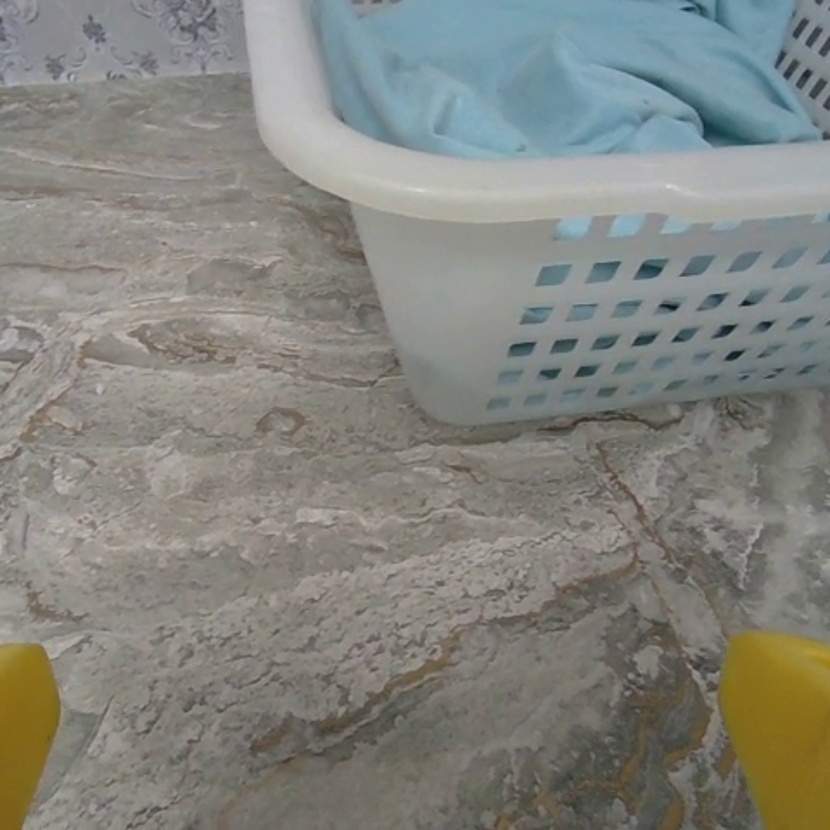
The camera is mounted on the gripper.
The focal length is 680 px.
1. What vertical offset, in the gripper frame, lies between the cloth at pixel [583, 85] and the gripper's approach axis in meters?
0.076 m up.
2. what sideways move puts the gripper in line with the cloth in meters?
0.068 m right.
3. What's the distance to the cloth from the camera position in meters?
0.228 m.
